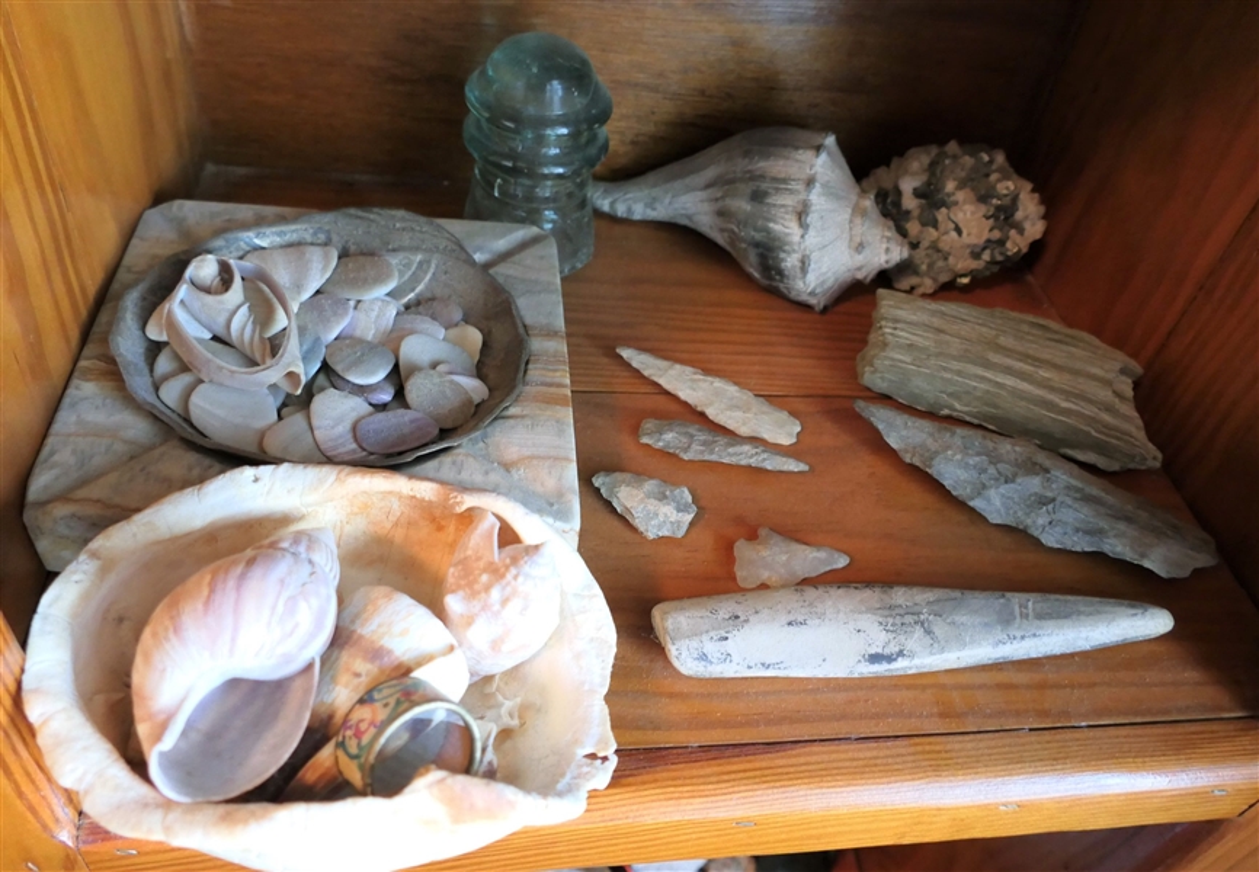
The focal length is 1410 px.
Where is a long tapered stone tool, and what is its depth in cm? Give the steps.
Location: (887, 628)
Opposite edges: (656, 637), (1171, 619)
Apparent size = sqrt((1171 - 656)^2 + (637 - 619)^2) = 515 px
Actual size: about 21.8 cm
Depth = focal length * actual size / apparent size = 1410 * 21.8 / 515 = 59.7 cm
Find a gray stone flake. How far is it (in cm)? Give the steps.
Location: (1044, 494)
Opposite edges: (855, 407), (1210, 564)
Apparent size = sqrt((1210 - 855)^2 + (564 - 407)^2) = 388 px
Actual size: about 18.5 cm
Depth = focal length * actual size / apparent size = 1410 * 18.5 / 388 = 67.2 cm
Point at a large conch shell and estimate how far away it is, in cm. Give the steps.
Location: (769, 210)
Opposite edges: (595, 183), (906, 247)
Apparent size = sqrt((906 - 595)^2 + (247 - 183)^2) = 318 px
Actual size: about 17.0 cm
Depth = focal length * actual size / apparent size = 1410 * 17.0 / 318 = 75.4 cm
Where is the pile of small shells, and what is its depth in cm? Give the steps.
Location: (313, 356)
Opposite edges: (144, 333), (487, 388)
Apparent size = sqrt((487 - 144)^2 + (388 - 333)^2) = 347 px
Actual size: about 15.2 cm
Depth = focal length * actual size / apparent size = 1410 * 15.2 / 347 = 61.8 cm
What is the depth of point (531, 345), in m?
0.645
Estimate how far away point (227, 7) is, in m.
0.740
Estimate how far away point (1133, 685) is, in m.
0.613
